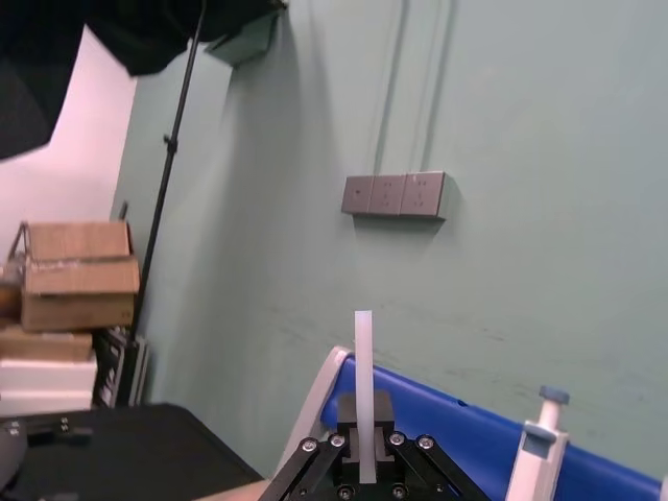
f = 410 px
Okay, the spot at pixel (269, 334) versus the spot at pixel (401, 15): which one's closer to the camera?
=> It looks like the spot at pixel (401, 15) is nearer.
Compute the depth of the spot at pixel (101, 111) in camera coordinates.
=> 2.388 m or so.
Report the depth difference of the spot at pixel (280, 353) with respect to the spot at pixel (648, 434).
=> by 0.577 m
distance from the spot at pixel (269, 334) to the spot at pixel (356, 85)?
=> roughly 0.708 m
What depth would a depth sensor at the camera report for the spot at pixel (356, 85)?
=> Its depth is about 1.042 m.
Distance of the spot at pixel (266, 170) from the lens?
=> 1.286 m, roughly.
